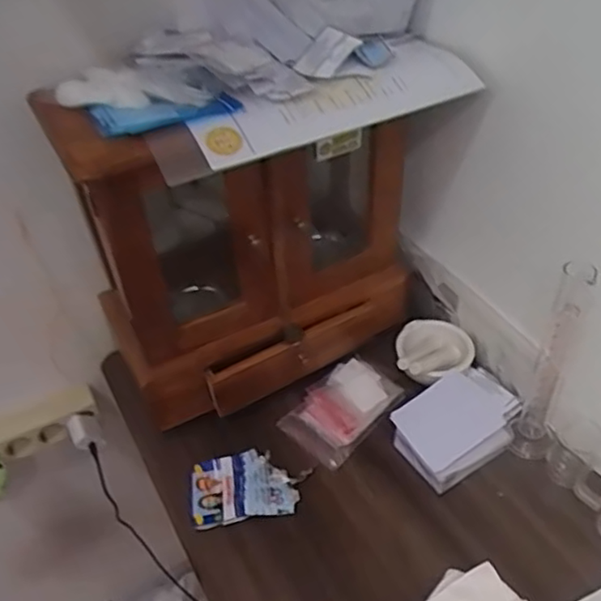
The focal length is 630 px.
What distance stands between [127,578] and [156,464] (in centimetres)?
66.0

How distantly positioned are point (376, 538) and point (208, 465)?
8.71 inches

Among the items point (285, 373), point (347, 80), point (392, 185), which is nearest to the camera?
point (347, 80)

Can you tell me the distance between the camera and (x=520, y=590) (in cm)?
64.1

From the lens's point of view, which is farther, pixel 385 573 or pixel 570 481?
pixel 570 481

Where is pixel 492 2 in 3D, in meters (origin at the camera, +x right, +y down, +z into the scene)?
(0.183, -0.285, 0.603)

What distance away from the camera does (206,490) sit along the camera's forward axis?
0.755 m

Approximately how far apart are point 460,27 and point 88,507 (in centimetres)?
96.5

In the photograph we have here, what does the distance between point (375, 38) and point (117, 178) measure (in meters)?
0.321

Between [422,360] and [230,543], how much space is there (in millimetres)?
323

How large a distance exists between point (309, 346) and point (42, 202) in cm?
36.8

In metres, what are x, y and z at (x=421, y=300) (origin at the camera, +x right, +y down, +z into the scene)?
(0.167, -0.001, 0.872)

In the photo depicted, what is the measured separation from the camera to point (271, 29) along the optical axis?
630 mm

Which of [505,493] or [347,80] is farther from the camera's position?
[505,493]

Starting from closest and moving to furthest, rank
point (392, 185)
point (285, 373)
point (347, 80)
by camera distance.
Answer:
point (347, 80) → point (392, 185) → point (285, 373)

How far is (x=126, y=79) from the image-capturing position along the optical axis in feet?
1.978

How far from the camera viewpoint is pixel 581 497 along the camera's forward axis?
2.323ft

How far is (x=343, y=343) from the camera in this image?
855mm

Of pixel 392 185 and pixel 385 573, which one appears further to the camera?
pixel 392 185

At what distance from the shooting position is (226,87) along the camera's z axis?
0.606 metres

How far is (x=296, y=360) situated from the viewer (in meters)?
0.815

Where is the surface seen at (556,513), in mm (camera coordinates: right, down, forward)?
(289, 240, 712)

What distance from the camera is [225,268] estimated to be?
2.944 feet
